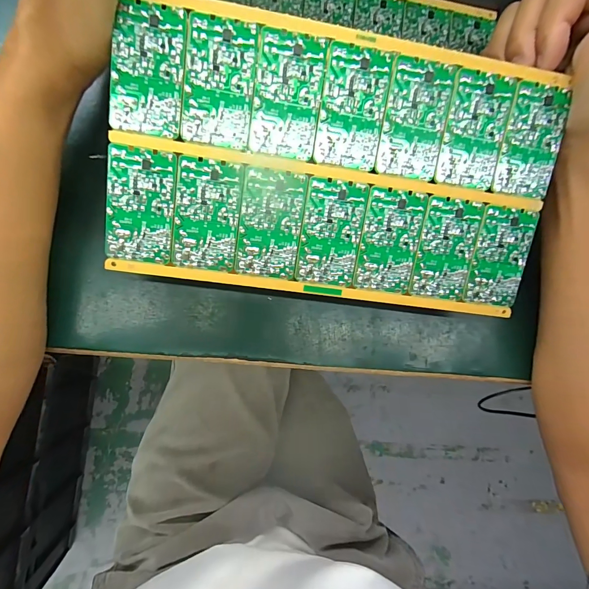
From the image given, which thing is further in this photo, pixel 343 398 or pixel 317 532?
pixel 343 398

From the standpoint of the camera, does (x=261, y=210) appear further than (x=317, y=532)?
No

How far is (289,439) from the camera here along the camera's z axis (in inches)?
15.68

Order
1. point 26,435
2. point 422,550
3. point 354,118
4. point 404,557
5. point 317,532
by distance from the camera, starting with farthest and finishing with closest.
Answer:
point 422,550 → point 26,435 → point 404,557 → point 317,532 → point 354,118

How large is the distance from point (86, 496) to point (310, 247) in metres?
1.079

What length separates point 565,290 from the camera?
0.795ft

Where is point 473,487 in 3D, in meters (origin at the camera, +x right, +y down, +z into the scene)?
(0.580, 0.632, 1.117)

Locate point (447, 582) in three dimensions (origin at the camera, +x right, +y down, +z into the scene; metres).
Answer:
(0.479, 0.908, 1.070)

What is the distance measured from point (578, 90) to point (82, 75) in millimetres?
282

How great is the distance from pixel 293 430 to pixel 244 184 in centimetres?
31.6

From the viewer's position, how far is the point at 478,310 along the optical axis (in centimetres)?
23.2

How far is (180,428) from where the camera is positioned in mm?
346

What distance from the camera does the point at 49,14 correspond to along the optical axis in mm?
155

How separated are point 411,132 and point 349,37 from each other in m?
0.061

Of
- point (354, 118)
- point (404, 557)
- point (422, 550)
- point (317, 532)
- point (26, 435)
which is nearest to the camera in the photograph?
point (354, 118)

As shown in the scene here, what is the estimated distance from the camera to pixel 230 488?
35.2 cm

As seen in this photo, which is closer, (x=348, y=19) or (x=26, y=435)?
(x=348, y=19)

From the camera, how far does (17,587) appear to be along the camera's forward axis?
61.7 cm

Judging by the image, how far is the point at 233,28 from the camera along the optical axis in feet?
0.569

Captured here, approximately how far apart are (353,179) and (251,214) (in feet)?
0.211

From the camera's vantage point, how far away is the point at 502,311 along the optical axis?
233 millimetres

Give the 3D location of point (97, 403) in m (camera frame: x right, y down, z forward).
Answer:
(-0.570, 0.314, 0.920)

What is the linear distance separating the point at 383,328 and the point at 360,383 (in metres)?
0.857
